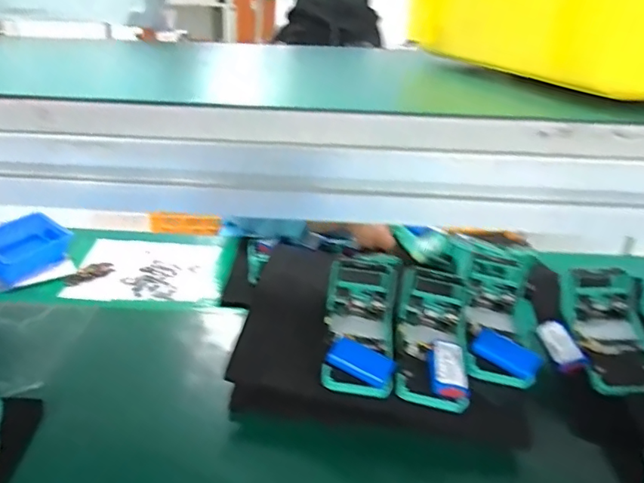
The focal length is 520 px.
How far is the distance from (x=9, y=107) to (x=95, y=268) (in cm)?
71.0

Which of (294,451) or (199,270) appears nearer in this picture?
(294,451)

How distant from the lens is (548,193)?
288mm

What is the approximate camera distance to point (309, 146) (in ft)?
0.866

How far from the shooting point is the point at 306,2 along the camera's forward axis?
886mm

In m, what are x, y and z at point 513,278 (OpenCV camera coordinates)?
(0.251, 0.049, 0.716)

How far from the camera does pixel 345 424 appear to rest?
0.601 metres

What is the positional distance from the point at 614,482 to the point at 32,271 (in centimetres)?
89.2

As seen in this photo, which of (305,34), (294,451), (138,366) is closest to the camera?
(294,451)

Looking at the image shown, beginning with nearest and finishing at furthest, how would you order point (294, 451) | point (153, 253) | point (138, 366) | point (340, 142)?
1. point (340, 142)
2. point (294, 451)
3. point (138, 366)
4. point (153, 253)

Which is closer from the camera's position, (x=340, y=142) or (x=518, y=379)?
(x=340, y=142)

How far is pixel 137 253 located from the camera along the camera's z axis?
971mm

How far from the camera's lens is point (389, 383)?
58.6cm

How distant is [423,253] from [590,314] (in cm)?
24.9

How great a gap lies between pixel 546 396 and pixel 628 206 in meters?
0.454

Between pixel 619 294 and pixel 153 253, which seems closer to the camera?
pixel 619 294

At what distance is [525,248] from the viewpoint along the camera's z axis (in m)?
0.963

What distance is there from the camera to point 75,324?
2.386 feet

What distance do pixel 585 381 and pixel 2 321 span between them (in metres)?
0.778

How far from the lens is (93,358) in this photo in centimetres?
68.8

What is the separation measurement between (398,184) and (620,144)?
0.107 meters

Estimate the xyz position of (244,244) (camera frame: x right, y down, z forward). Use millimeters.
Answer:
(-151, 5, 992)

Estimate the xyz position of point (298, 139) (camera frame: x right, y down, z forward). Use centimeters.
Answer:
(-1.2, -5.1, 26.1)
